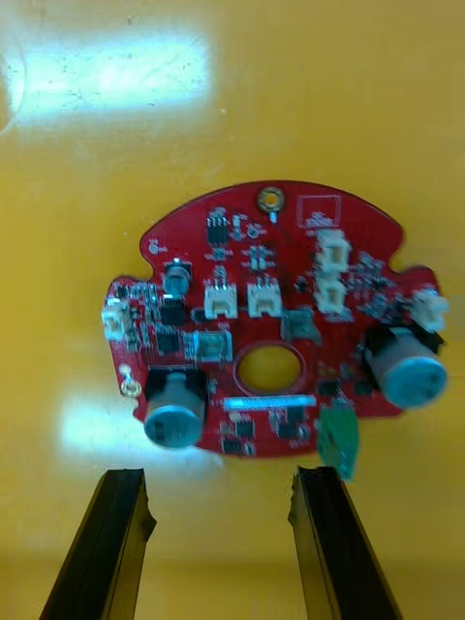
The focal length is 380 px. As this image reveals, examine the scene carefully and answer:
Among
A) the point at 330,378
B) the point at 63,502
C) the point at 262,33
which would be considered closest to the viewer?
the point at 262,33

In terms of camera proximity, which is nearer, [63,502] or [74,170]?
[74,170]

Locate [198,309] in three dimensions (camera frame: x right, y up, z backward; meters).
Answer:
(-0.007, -0.002, -0.102)

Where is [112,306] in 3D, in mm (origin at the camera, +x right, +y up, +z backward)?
(-29, -2, -99)

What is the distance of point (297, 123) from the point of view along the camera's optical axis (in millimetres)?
97

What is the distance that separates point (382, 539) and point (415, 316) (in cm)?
9.4

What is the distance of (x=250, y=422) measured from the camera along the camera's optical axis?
12.0 centimetres

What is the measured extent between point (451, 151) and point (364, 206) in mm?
32

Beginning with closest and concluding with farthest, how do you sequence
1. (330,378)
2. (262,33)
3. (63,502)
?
1. (262,33)
2. (330,378)
3. (63,502)

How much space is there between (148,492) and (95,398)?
0.135 feet

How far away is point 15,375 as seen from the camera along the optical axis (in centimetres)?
12.1

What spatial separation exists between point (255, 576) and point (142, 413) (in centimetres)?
8.5

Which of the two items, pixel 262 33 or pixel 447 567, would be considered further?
pixel 447 567

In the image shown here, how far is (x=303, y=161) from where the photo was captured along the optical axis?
0.100m

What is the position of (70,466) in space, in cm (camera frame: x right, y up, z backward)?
(-5.3, -5.8, -13.1)

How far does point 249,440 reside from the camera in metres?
0.125

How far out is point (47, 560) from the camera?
0.146 meters

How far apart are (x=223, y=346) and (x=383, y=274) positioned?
46 mm

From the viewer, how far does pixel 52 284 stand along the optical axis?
0.366 feet

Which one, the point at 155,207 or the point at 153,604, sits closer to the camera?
the point at 155,207

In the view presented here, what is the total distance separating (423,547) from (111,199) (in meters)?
0.164

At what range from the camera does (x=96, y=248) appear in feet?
0.354

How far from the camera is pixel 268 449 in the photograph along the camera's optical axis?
12.6cm
